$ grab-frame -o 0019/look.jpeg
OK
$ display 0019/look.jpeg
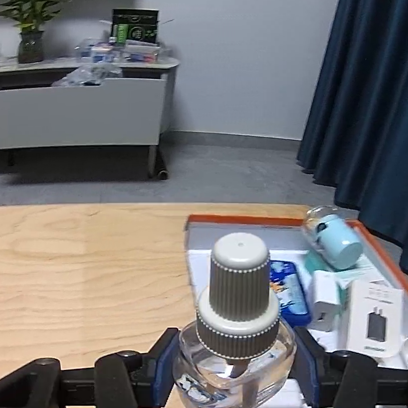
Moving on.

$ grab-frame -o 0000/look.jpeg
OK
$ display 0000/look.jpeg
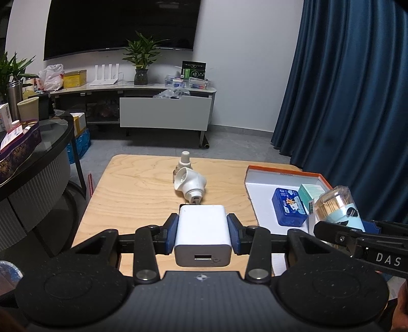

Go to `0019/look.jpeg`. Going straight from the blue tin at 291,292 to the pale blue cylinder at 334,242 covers 0.080 meters.
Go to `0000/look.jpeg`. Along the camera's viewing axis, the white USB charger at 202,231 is 0.120 meters out.
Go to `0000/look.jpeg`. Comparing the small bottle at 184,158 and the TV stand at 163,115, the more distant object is the TV stand.
